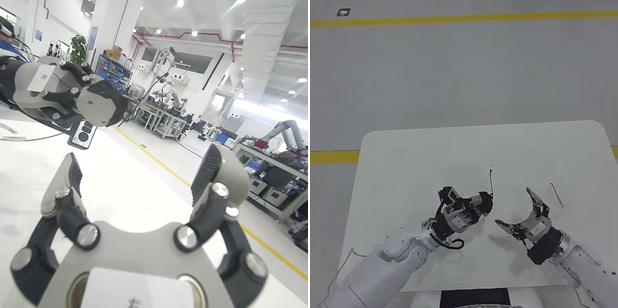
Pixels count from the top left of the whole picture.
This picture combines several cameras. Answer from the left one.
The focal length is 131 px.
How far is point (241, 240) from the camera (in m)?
0.064
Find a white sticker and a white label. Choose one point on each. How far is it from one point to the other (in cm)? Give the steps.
White sticker: at (41, 76), depth: about 14.9 cm
White label: at (139, 288), depth: about 4.4 cm
Offset across the image: about 16.8 cm
Depth offset = 14.9 - 4.4 = 10.5 cm
Straight-line distance = sqrt(offset across the image^2 + depth offset^2) = sqrt(16.8^2 + 10.5^2) = 19.8 cm
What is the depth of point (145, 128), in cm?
410.7
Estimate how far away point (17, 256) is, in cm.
5.5
